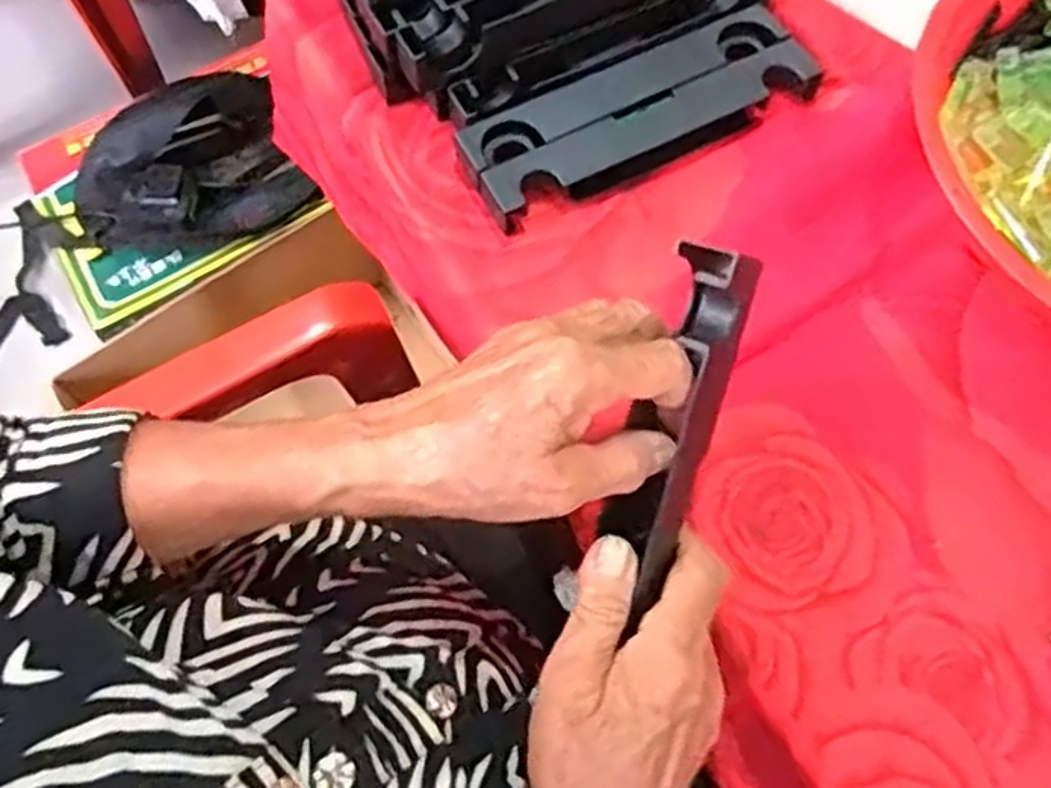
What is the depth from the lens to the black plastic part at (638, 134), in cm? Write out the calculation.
Opposite edges: (473, 184), (804, 46)
Physical size across the line of sight ~ 19.2 cm
Apparent size = sqrt((804 - 473)**2 + (184 - 46)**2) = 359 px
Focal length ~ 910 px
Depth = focal length * physical size / apparent size = 910 * 19.2 / 359 = 48.7 cm
